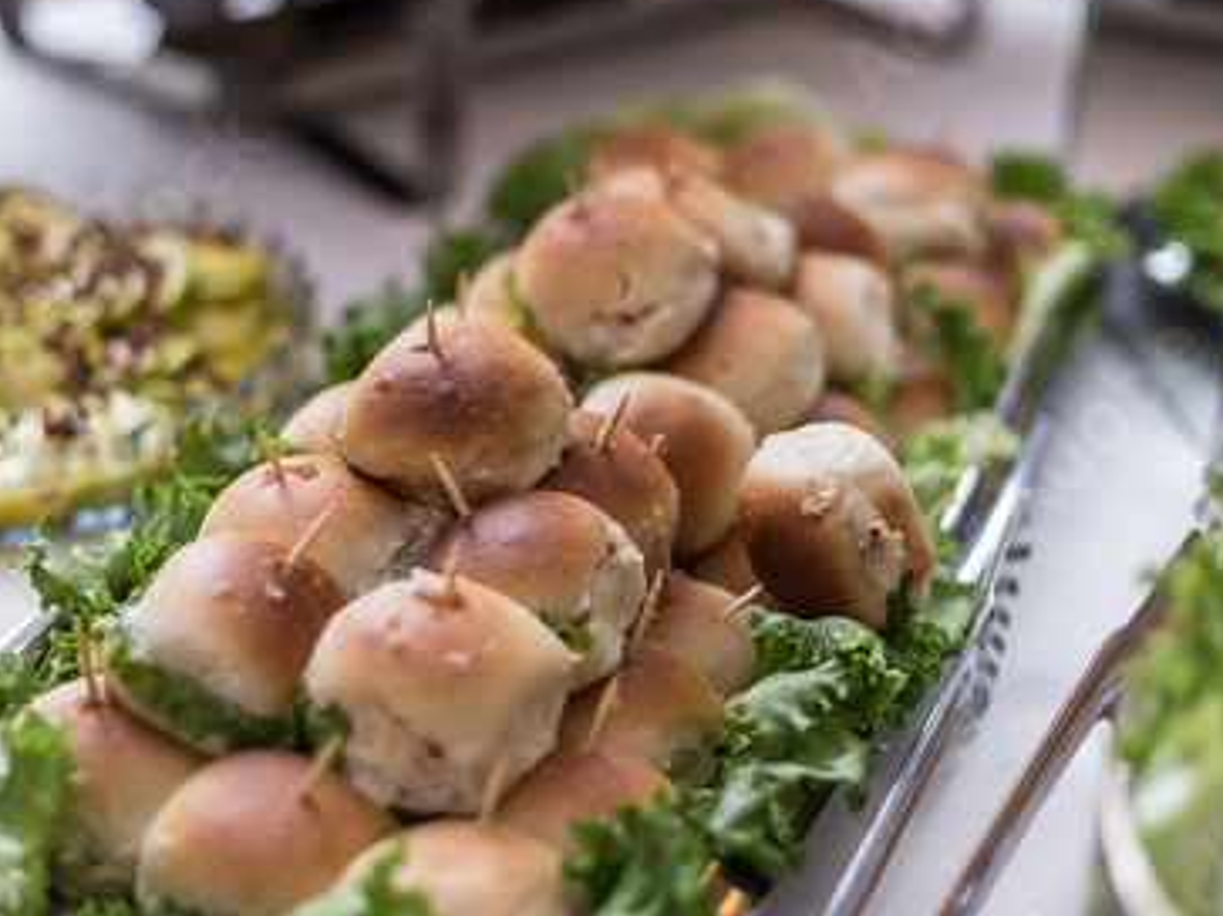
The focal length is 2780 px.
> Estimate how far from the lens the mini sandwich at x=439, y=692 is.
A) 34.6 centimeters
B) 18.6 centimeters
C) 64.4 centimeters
C
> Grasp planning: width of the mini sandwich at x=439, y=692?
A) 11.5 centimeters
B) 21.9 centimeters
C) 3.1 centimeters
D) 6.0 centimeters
D
